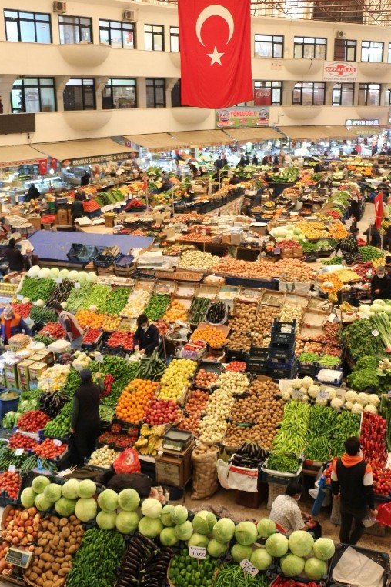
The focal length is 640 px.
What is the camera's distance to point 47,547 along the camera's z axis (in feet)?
16.2

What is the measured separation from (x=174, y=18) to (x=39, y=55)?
27.9 feet

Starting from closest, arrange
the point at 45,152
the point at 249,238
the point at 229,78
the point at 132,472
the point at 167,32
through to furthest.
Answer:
the point at 132,472, the point at 229,78, the point at 249,238, the point at 45,152, the point at 167,32

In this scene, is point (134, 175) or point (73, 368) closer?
point (73, 368)

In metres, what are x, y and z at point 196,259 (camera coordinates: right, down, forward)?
(0.02, -0.58, 11.20)

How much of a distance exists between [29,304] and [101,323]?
1.45 m

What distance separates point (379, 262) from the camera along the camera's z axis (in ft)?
41.1

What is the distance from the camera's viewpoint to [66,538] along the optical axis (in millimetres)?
4956

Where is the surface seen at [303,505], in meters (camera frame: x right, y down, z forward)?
(1.09, 2.14, 6.37)

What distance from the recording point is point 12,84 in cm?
2154

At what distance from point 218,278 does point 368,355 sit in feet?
8.77

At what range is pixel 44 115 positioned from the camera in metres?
22.3

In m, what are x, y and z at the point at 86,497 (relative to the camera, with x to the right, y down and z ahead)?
(-0.86, 1.61, 5.04)

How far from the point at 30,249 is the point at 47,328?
262 centimetres

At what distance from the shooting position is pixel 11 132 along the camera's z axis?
68.2 ft

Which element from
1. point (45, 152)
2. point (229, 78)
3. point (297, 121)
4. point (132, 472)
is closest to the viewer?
point (132, 472)

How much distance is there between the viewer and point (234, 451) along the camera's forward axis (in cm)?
653

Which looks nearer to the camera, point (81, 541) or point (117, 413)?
point (81, 541)

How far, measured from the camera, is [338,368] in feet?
25.6

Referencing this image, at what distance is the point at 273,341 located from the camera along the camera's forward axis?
7.88m

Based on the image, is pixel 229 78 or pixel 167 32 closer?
pixel 229 78

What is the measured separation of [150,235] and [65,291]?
361 cm

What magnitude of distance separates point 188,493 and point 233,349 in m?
2.16
